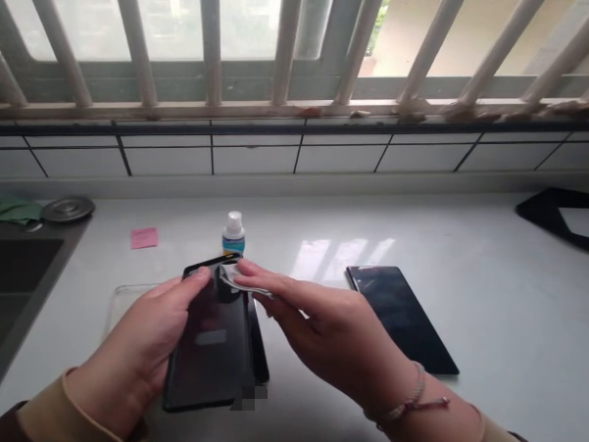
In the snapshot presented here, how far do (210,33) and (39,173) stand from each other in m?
0.421

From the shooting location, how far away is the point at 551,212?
625mm

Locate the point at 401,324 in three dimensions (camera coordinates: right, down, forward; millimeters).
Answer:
(115, 155, 423)

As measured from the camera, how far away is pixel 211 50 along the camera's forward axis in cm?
37.3

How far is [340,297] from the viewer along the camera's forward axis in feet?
0.915

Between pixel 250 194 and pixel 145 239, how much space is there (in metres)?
0.239

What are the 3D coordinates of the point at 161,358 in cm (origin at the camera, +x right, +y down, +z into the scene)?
(-10.7, 14.6, 25.5)

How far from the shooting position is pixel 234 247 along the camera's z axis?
457 millimetres

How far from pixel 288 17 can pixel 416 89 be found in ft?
0.786

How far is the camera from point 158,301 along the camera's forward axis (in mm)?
273

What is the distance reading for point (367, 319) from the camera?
0.908 ft

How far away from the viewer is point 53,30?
11.86 inches

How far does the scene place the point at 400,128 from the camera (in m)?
0.539

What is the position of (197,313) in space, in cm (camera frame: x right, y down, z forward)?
(-9.4, 11.7, 30.4)

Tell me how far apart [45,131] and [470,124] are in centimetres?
68.3

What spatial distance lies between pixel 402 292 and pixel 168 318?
305 millimetres

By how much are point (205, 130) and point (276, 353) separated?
16.21 inches

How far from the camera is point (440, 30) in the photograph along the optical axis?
427 mm
